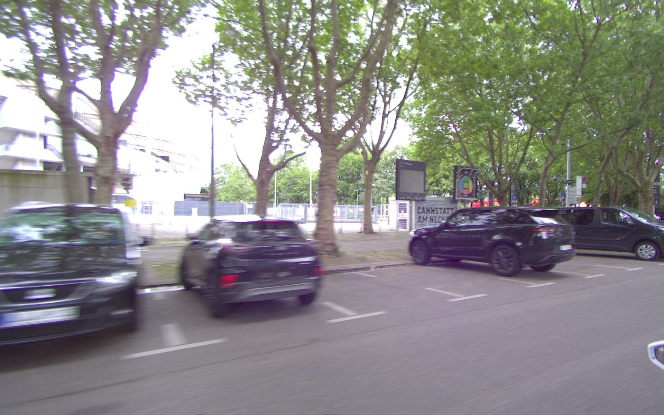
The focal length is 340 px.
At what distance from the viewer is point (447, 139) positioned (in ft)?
100

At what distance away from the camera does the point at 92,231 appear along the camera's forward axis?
254 inches

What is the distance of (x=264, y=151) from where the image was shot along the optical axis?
17.7 metres

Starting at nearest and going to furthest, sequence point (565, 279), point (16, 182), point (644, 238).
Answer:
1. point (565, 279)
2. point (644, 238)
3. point (16, 182)

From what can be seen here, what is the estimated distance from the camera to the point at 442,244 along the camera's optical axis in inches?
404

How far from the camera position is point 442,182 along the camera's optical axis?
166ft

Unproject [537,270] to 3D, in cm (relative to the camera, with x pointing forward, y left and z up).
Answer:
(921, -550, -159)

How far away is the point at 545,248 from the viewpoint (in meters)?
8.27

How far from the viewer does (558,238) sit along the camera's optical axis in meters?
8.43

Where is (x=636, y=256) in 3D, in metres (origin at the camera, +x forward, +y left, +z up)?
(12.34, -10.96, -1.60)

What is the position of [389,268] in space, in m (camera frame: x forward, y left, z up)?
(9.67, -1.57, -1.59)

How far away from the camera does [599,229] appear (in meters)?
13.3

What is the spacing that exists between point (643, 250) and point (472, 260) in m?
6.50

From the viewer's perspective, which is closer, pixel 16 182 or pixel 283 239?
pixel 283 239

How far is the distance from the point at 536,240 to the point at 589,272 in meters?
2.06

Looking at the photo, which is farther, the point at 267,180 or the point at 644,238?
the point at 267,180

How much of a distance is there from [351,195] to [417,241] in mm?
54211

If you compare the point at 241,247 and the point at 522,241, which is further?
the point at 522,241

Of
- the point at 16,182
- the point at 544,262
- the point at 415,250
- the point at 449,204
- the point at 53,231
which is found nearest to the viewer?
the point at 53,231

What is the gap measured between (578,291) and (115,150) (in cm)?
1669

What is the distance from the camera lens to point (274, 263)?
16.2 ft

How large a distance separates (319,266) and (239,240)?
1332 mm

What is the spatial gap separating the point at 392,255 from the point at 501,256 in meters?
4.13
